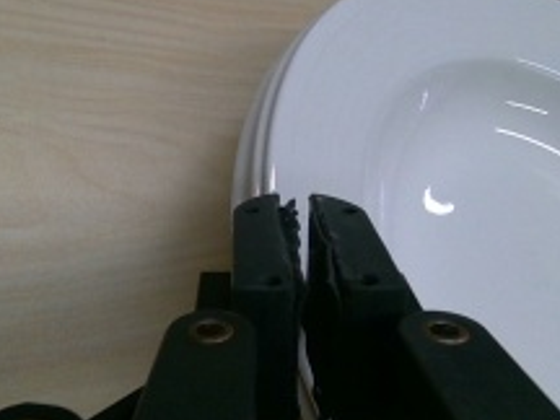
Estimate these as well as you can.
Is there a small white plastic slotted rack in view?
No
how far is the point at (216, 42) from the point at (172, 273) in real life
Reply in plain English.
The segment joining the point at (172, 273) and the point at (216, 42) has a length of 0.093 meters.
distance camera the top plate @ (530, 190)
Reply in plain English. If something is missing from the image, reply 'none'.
Relative to the camera, the top plate @ (530, 190) sits at a depth of 0.203 meters.
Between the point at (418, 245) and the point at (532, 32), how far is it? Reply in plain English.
The point at (418, 245) lies at a distance from the point at (532, 32) of about 0.089 meters.
